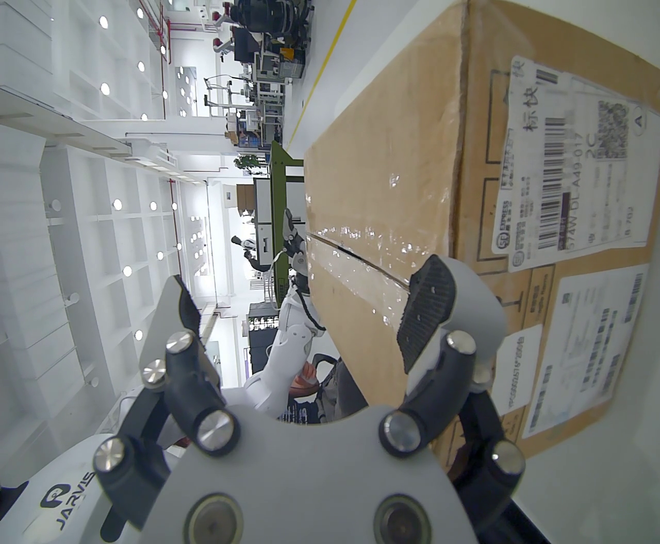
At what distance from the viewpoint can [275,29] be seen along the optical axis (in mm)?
3061

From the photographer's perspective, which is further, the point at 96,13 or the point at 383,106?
the point at 96,13

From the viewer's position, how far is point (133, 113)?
4945mm

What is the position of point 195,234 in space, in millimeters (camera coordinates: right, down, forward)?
(-3299, -726, 6473)

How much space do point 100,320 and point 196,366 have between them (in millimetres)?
5718

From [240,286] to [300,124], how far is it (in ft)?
13.712

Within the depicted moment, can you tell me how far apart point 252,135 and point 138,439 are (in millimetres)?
6258

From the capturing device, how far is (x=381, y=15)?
56.69 inches

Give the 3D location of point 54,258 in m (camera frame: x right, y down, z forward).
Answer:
(-4.331, -0.044, 3.777)

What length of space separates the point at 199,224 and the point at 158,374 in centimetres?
716.5

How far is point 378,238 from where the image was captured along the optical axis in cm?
14.9

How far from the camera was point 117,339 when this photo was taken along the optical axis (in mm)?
4581

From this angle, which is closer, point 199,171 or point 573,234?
point 573,234

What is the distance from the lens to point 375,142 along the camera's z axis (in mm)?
138

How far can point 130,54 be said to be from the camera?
15.028 ft

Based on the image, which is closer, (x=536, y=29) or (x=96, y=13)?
(x=536, y=29)

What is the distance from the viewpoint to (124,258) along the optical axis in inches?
193.16

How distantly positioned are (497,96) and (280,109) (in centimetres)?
584.2

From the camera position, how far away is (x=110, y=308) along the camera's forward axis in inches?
174.98

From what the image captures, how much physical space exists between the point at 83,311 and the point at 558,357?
573.5cm

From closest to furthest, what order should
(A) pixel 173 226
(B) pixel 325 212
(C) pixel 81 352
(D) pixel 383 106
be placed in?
(D) pixel 383 106, (B) pixel 325 212, (C) pixel 81 352, (A) pixel 173 226

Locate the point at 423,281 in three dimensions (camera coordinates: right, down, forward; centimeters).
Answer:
(3.9, 0.7, 9.2)

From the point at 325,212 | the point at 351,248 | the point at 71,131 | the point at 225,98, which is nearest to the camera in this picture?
the point at 351,248
